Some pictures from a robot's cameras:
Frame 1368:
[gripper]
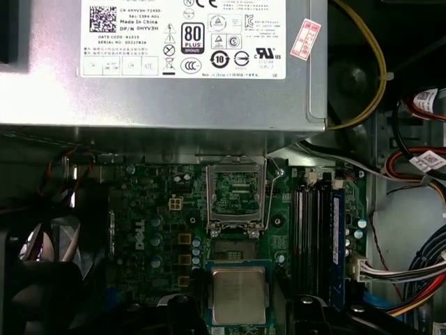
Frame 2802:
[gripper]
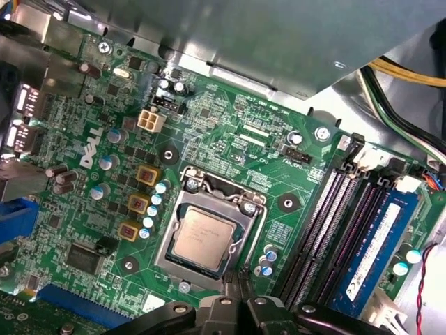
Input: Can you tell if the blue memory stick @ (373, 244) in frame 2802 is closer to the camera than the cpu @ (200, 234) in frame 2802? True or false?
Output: true
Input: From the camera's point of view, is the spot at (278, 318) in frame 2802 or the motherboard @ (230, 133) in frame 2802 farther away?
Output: the motherboard @ (230, 133) in frame 2802
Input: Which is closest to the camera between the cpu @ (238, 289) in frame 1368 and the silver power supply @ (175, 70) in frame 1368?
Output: the silver power supply
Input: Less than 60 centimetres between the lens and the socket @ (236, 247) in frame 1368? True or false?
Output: true
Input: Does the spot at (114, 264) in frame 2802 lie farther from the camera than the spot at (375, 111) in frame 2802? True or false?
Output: true
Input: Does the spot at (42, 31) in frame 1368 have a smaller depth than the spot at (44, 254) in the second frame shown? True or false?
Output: true
